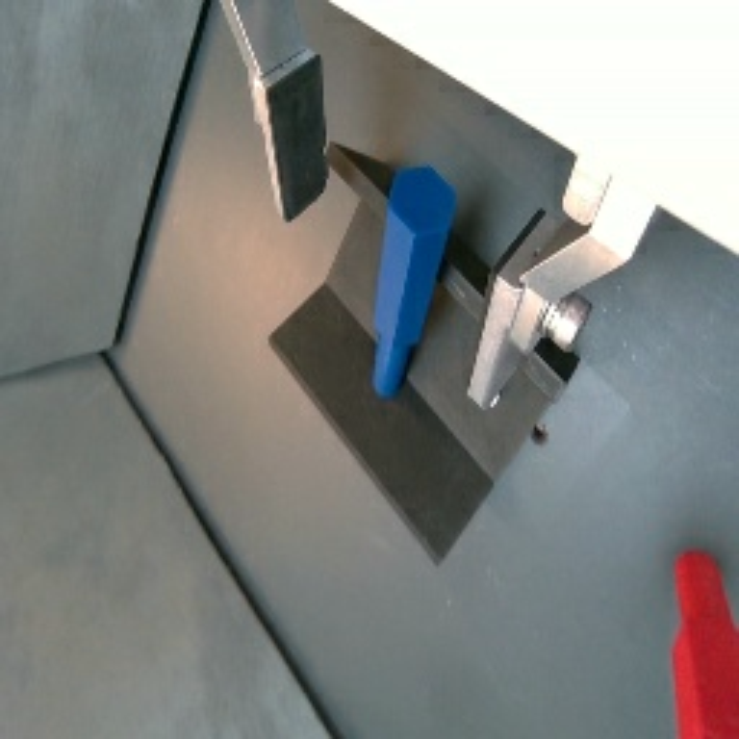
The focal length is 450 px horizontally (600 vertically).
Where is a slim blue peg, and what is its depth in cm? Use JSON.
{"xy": [422, 206], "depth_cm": 14.0}
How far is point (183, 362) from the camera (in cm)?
33.2
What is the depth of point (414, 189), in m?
0.142
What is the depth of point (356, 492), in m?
0.265
